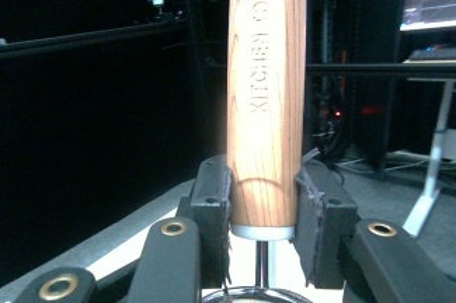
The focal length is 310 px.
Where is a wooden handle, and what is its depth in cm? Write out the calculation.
Location: (268, 21)
Edge pixels: (228, 112), (301, 114)
Size in the image = √((301 - 228)² + (114 - 112)²) = 73 px
Physical size ≈ 2.3 cm
Depth = focal length × physical size / size in the image = 310 × 2.3 / 73 = 9.8 cm
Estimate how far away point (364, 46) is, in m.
1.615
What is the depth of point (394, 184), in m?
1.671
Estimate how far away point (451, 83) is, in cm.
123.0
